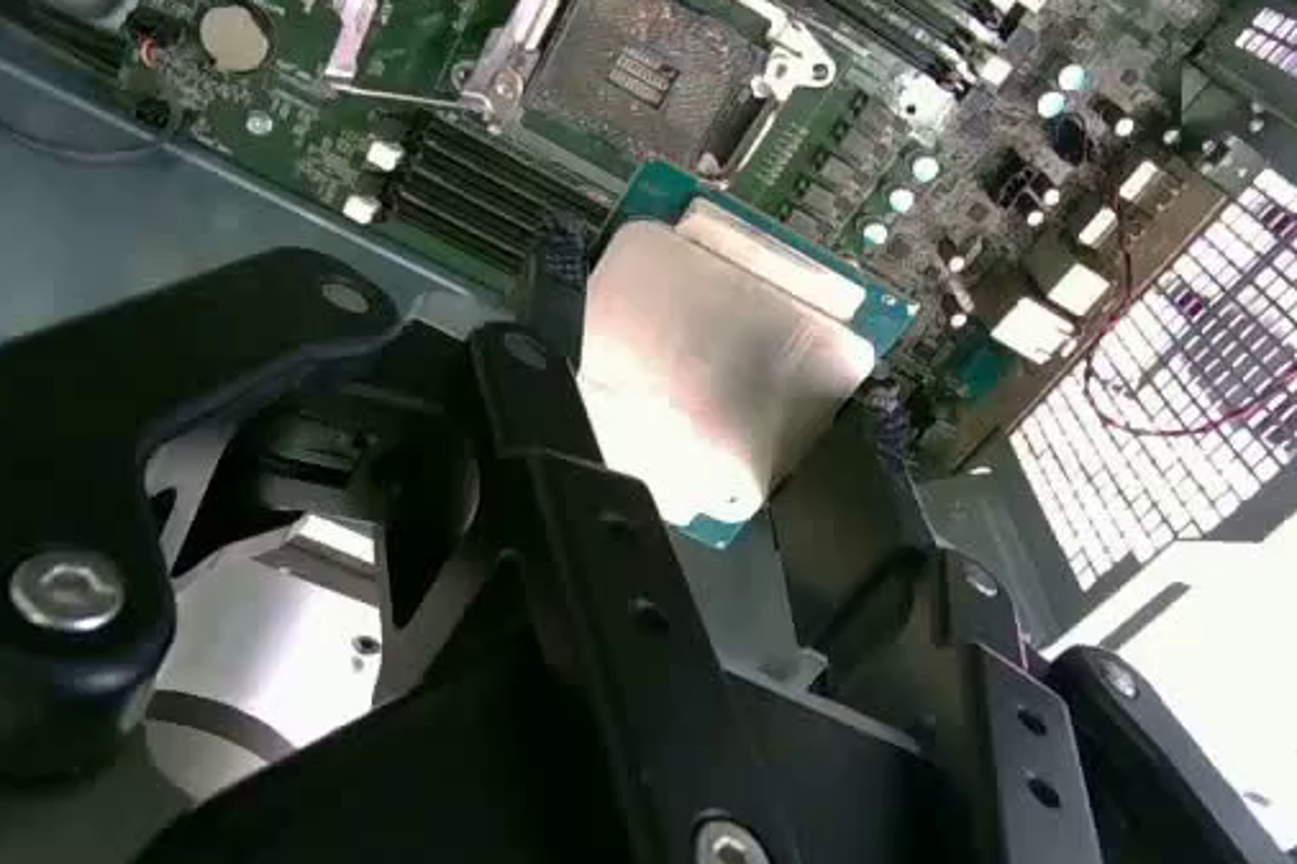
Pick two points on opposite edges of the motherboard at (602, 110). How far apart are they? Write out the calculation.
Real size ≈ 31.6 cm
Opposite edges: (173, 110), (1177, 110)
Apparent size = 1177 − 173 = 1004 px
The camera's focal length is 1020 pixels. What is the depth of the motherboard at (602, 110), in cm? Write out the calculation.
Distance = focal length × real size ÷ apparent size = 1020 × 31.6 ÷ 1004 = 32.1 cm
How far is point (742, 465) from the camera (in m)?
0.154
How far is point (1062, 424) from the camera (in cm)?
32.3
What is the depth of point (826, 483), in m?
0.145
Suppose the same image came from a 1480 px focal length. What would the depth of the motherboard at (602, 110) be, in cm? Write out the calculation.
Distance = focal length × real size ÷ apparent size = 1480 × 31.6 ÷ 1004 = 46.6 cm
